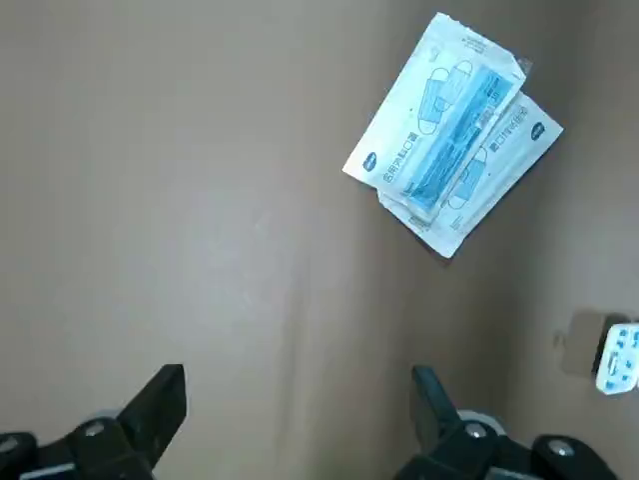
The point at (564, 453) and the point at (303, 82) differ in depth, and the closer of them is the point at (564, 453).
